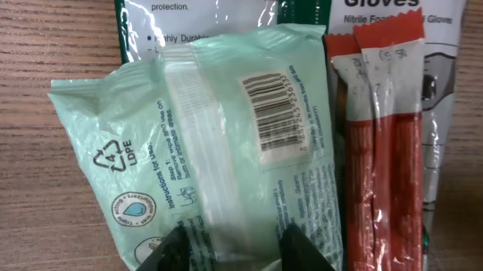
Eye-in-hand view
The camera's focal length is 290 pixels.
> A crop window is centered on the barcode. To re-center it on the package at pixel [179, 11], which way should it slide, right or left?
left
> Which is nearer the left edge of the frame, the barcode or the package?
the package
> If the image were displayed upside down on a monitor, which of the barcode or the package would a viewer see further up the screen?
the barcode
